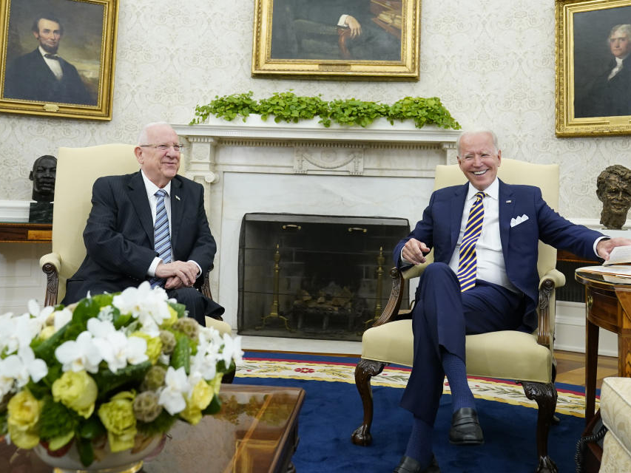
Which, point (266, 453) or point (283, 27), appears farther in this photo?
point (283, 27)

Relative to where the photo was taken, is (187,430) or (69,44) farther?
(69,44)

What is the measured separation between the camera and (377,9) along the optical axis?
472 cm

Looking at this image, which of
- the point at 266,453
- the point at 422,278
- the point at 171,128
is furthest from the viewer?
the point at 171,128

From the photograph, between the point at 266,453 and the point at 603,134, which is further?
the point at 603,134

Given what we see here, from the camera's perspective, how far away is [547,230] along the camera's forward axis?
2.50m

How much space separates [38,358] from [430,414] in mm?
1449

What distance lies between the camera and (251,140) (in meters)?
4.63

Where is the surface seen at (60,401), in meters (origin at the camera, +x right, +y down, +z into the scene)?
(-0.44, 0.28, 0.89)

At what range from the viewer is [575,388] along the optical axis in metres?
3.27

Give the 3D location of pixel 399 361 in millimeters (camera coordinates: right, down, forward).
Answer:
(352, 520, 2184)

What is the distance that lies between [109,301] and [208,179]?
12.0 feet

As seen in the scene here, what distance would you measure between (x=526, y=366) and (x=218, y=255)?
323cm

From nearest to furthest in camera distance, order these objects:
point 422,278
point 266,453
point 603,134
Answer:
point 266,453, point 422,278, point 603,134

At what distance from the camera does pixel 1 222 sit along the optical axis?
13.5 ft

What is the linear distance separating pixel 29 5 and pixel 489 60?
13.3 ft

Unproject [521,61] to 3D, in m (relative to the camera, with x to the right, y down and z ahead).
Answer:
(1.80, -1.52, 4.56)

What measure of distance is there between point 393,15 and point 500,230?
294cm

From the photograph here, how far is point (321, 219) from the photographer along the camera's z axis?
4621 millimetres

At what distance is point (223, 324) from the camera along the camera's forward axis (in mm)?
2355

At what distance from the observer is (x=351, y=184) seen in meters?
4.68

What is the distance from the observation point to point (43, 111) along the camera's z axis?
462 centimetres

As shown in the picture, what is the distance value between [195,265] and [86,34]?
3.27 metres
